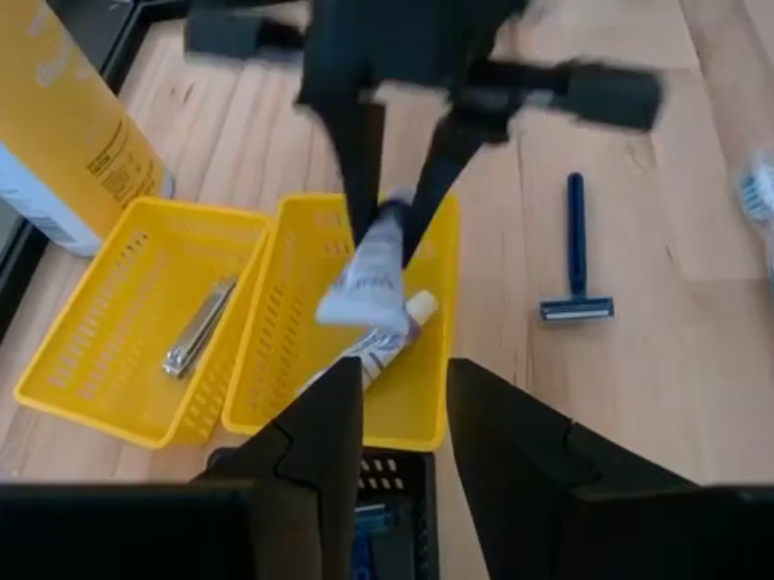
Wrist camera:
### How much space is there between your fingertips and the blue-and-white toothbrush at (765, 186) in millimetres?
327 millimeters

